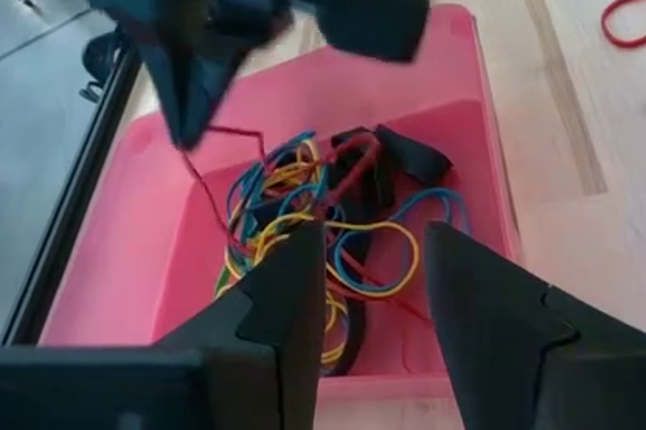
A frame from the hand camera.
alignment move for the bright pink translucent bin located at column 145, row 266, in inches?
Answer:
5.4 in left / 5.2 in down
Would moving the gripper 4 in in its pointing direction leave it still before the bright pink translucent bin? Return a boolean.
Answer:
True
